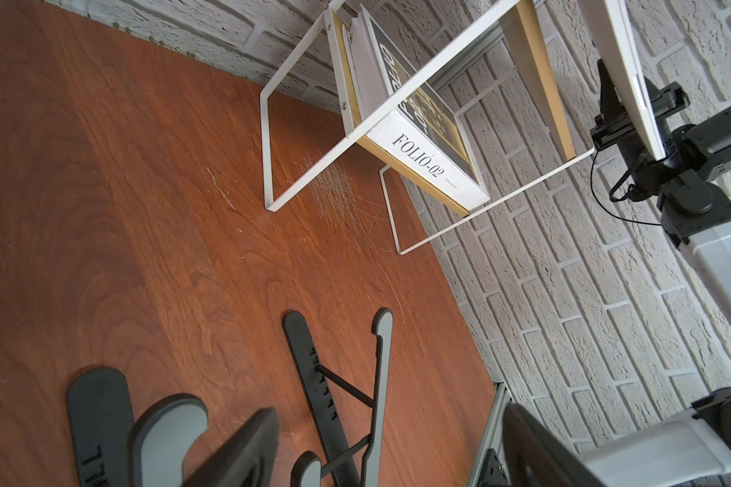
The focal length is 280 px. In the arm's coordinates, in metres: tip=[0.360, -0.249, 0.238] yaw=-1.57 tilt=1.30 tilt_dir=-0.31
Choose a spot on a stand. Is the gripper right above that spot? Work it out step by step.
Stand: at (327, 426)
Spot straight below the gripper: (175, 464)
Gap right in the picture: about 0.134 m
Gap up in the picture: about 0.040 m
Picture right, in the arm's axes = (cos(yaw), sin(yaw)) = (cos(-1.57), sin(-1.57)) = (0.001, -1.000)
Picture up, in the arm's axes = (-sin(yaw), cos(yaw)) = (1.000, 0.001)
Move = gap right * picture right + gap up * picture up = 0.134 * (0.001, -1.000) + 0.040 * (1.000, 0.001) = (0.040, -0.134) m
New position = tip + move = (0.360, -0.249) + (0.040, -0.134) = (0.400, -0.383) m
Distance to move = sqrt(0.040^2 + (-0.134)^2) = 0.140 m
Lined up (within 0.02 m)? 0.140 >= 0.02, so no
